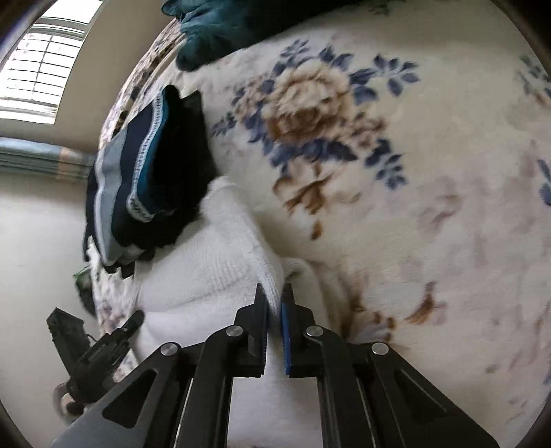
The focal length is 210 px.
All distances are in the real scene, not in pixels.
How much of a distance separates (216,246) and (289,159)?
10.0 centimetres

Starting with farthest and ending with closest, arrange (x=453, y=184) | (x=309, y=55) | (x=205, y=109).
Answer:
(x=205, y=109), (x=309, y=55), (x=453, y=184)

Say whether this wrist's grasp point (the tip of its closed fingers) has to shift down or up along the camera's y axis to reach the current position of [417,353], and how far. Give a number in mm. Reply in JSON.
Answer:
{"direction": "down", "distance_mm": 58}

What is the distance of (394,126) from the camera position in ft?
0.44

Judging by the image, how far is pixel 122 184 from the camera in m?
0.22

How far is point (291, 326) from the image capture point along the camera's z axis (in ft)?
0.27

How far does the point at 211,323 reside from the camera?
0.513ft

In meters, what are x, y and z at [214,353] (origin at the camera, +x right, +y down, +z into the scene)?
(-0.022, 0.043, 0.062)

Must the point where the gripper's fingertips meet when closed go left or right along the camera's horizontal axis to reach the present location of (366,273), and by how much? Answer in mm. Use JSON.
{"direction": "right", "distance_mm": 66}

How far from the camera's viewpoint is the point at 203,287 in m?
0.17

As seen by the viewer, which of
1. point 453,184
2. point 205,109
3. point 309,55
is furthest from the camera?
point 205,109

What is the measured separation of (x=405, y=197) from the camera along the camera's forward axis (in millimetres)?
130

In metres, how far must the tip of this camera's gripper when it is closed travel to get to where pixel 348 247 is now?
0.06

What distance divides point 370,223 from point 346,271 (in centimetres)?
4.1

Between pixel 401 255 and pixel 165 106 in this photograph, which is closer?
pixel 401 255

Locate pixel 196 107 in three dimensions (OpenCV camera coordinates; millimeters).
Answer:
(-123, -187, 265)

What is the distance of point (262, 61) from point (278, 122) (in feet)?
0.38

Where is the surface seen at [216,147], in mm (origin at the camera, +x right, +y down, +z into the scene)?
(-75, -103, 239)

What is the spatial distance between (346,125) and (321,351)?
0.544 ft

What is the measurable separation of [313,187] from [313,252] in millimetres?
54

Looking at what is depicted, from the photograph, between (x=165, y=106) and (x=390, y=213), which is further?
(x=165, y=106)

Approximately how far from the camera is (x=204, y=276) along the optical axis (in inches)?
6.58

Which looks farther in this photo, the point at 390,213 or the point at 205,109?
the point at 205,109

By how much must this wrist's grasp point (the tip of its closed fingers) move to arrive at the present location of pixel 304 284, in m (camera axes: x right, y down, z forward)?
(0.019, 0.003, 0.020)

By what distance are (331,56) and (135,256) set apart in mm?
364

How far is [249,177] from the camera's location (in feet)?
0.69

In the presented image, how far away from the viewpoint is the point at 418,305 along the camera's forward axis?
11.9 centimetres
